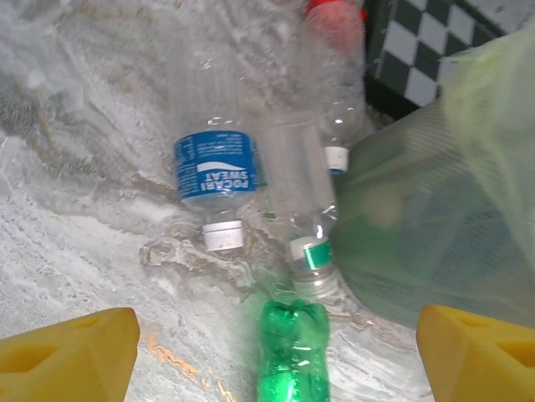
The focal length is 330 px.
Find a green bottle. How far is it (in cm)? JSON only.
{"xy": [294, 330], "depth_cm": 26.3}
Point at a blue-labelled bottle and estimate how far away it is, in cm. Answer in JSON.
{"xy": [214, 151], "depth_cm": 24.1}
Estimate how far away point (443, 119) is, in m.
0.219
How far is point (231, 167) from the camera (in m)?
0.245
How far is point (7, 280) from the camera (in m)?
0.233
